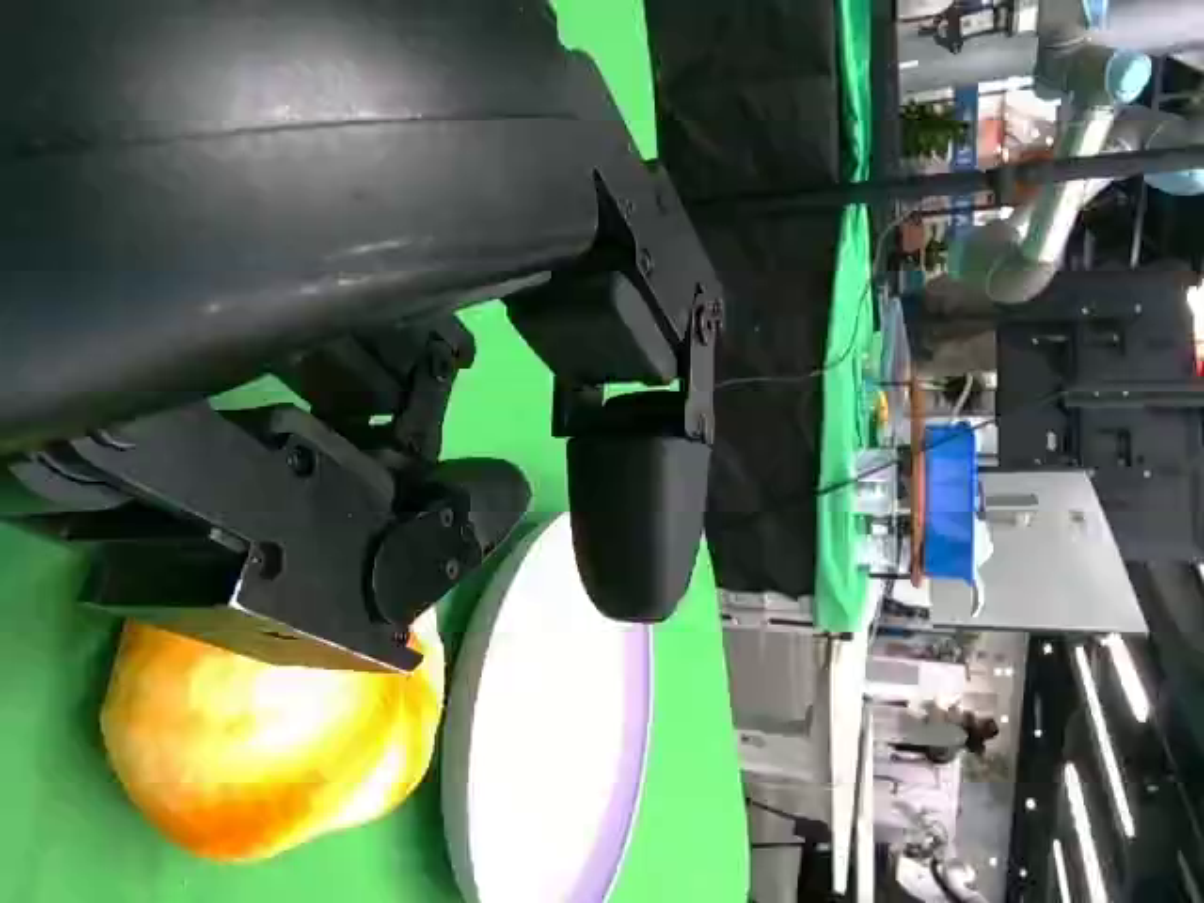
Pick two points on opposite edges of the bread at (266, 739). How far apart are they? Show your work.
Physical span ≈ 7.9 cm
Edge pixels: (104, 744), (435, 734)
Span in the image = √((435 - 104)² + (744 - 734)²) = 331 px
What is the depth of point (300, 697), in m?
0.16
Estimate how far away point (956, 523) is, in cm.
111.9
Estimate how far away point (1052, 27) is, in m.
1.28
